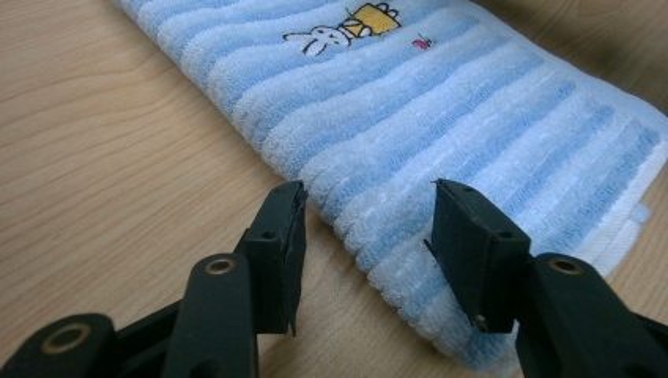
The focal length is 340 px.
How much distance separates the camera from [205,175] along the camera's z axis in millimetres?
127

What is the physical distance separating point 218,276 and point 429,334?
0.063 m

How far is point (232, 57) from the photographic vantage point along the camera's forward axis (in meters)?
0.131

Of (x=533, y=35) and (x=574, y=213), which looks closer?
(x=574, y=213)

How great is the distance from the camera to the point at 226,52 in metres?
0.132

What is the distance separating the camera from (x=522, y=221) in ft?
0.368

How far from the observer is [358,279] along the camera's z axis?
0.110m

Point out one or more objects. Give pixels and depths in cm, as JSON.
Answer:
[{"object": "small embroidered rabbit motif", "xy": [320, 41], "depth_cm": 14.7}]

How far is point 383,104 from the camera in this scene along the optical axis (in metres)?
0.131

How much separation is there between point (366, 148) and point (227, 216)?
0.053m

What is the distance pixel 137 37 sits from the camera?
0.546 feet

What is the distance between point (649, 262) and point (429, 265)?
89mm

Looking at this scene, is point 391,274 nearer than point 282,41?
Yes

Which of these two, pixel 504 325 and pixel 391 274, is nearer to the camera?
pixel 504 325

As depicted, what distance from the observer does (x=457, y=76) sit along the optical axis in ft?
0.468

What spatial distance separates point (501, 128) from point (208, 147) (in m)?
0.114

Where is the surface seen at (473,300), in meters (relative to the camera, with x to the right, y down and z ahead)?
(0.030, 0.024, 0.075)

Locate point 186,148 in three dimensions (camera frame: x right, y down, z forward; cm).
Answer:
(-5.7, -1.6, 13.2)
